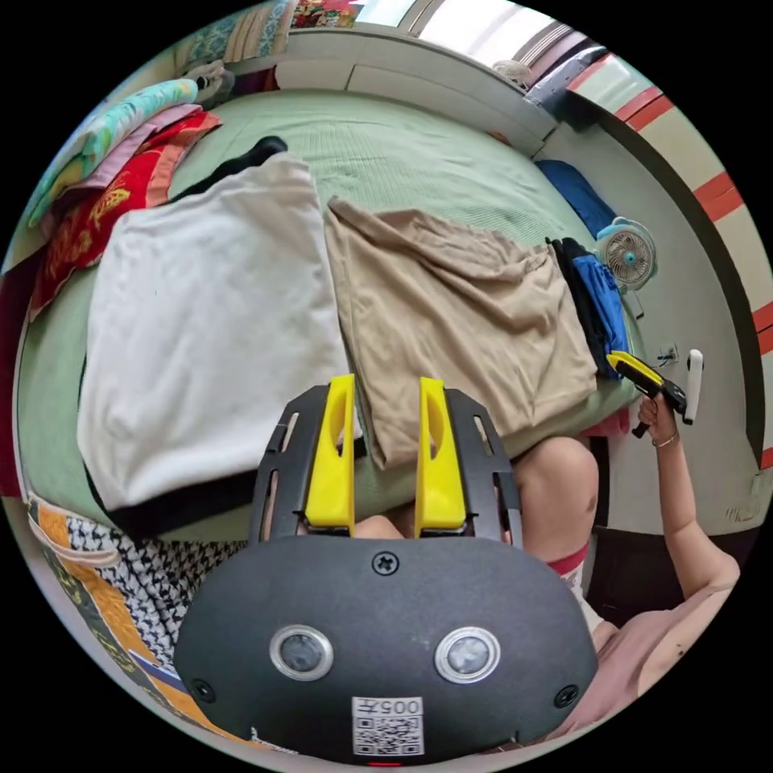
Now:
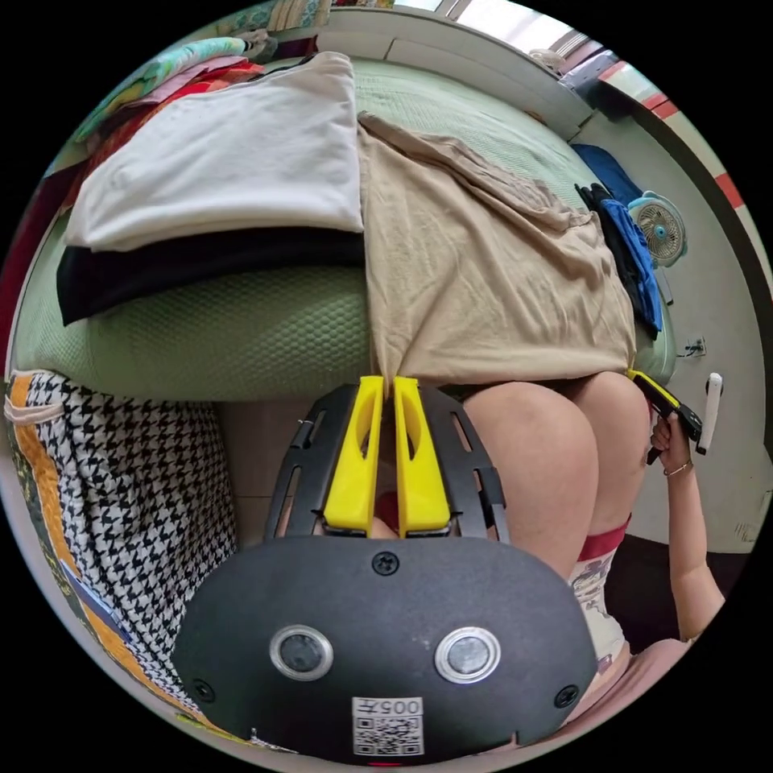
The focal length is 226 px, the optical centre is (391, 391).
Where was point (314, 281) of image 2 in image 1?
hidden
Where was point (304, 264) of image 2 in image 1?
hidden
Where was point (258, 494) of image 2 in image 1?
hidden
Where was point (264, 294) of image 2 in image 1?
hidden
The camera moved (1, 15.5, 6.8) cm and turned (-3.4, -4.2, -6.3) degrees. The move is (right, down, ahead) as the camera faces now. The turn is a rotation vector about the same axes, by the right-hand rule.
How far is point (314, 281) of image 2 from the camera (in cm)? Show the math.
Match in image 1: hidden, so can't triangulate
Estimated depth ≈ 16.9 cm
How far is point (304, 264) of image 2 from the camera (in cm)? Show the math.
Match in image 1: hidden, so can't triangulate
Estimated depth ≈ 15.6 cm
